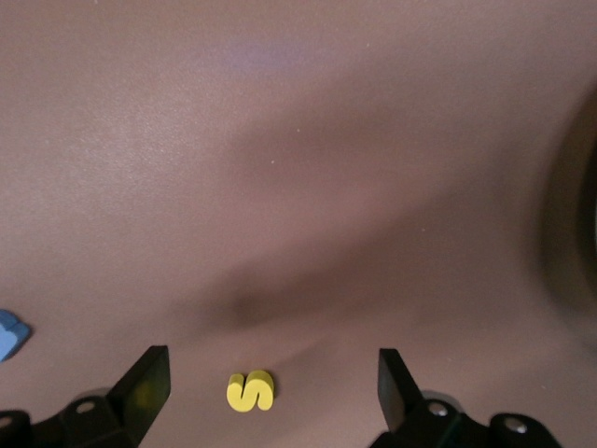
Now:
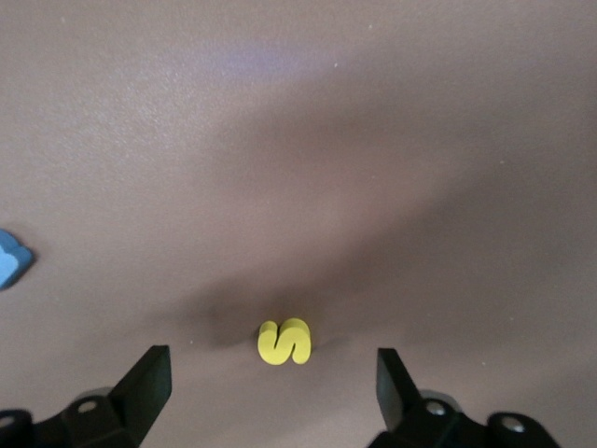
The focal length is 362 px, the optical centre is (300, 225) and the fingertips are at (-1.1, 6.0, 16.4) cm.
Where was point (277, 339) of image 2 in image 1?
[243, 389]
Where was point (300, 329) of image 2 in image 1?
[263, 380]
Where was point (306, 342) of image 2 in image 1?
[268, 391]
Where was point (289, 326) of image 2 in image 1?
[253, 377]
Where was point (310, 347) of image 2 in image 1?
[272, 395]
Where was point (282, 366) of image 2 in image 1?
[248, 413]
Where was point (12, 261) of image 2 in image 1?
[12, 337]
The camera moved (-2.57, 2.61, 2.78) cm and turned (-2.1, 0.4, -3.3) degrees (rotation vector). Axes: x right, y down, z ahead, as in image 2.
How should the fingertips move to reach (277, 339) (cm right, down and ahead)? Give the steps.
Same point in image 1: (243, 389)
Lens distortion: small
Corrected for the turn = (243, 389) rotated by (2.1, -0.4, 3.3) degrees = (232, 370)
Shift in x = 232 - 277 = -45 px
Pixels from centre = 232 - 300 = -68 px
Depth = (focal length * move right - pixels from centre * move ahead) / shift = (362 * (-2.57) - (-68) * 2.78) / (-45) = (-930.34 - (-189.04)) / (-45) = -741.3 / (-45) = 16.5 cm
Right of the camera = (x - centre x) * depth / focal length = (277 - 300) * 16.5 / 362 = -1.0 cm
Down from the camera = (y - centre y) * depth / focal length = (339 - 225) * 16.5 / 362 = 5.2 cm
Offset = (right, down, depth) - fingertips = (-1.0, 5.2, 16.5) - (-1.1, 6.0, 16.4) = (0.1, -0.8, 0.1) cm
Between the fingers? yes
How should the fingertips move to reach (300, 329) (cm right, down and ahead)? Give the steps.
Same point in image 1: (263, 380)
Lens distortion: small
Corrected for the turn = (263, 380) rotated by (2.1, -0.4, 3.3) degrees = (253, 362)
Shift in x = 253 - 300 = -47 px
Pixels from centre = 253 - 300 = -47 px
Depth = (focal length * move right - pixels from centre * move ahead) / shift = (362 * (-2.57) - (-47) * 2.78) / (-47) = (-930.34 - (-130.66)) / (-47) = -799.68 / (-47) = 17.0 cm
Right of the camera = (x - centre x) * depth / focal length = (300 - 300) * 17.0 / 362 = 0.0 cm
Down from the camera = (y - centre y) * depth / focal length = (329 - 225) * 17.0 / 362 = 4.9 cm
Offset = (right, down, depth) - fingertips = (0.0, 4.9, 17.0) - (-1.1, 6.0, 16.4) = (1.1, -1.1, 0.6) cm
Between the fingers? maybe
